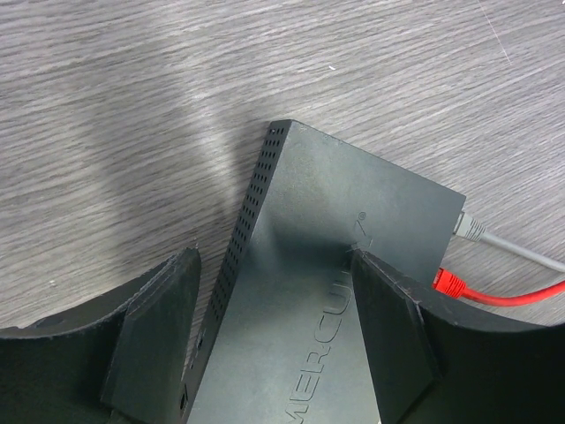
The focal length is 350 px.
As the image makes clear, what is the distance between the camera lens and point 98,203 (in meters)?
0.136

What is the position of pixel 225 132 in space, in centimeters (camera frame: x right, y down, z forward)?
(-2.5, -3.5, 14.8)

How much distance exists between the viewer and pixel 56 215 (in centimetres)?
13.2

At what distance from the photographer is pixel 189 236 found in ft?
0.495

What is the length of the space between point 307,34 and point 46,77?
10.4cm

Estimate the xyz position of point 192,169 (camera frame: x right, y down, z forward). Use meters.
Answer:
(-0.038, -0.019, 0.146)

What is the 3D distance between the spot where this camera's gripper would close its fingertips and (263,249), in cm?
1.3

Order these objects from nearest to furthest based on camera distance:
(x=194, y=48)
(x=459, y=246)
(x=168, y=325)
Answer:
(x=168, y=325)
(x=194, y=48)
(x=459, y=246)

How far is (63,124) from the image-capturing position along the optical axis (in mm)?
127

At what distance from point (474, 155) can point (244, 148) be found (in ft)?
0.440

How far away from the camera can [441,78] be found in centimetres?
17.9

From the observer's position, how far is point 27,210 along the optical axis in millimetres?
129

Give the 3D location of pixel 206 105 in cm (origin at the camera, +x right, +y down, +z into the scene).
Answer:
(-3.2, -4.5, 14.3)

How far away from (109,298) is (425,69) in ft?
0.568

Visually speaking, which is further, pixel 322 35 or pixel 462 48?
pixel 462 48

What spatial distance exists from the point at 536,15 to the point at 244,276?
21.4 cm

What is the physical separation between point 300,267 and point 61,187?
98 mm

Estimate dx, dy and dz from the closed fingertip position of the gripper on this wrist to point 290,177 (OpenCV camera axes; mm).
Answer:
(6, -32, -14)

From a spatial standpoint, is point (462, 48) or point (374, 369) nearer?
point (374, 369)

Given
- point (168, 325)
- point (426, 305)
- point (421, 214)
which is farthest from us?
point (421, 214)

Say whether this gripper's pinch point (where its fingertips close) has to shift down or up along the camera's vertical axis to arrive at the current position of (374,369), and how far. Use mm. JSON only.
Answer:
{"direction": "down", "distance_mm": 34}

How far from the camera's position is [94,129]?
0.429ft

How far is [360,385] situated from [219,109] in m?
0.145

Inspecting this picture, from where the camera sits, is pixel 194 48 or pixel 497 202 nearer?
pixel 194 48

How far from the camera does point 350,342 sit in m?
0.161

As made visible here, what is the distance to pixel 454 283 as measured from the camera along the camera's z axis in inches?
7.47

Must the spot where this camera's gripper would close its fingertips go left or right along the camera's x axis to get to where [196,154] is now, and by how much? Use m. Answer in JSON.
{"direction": "left", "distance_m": 0.033}
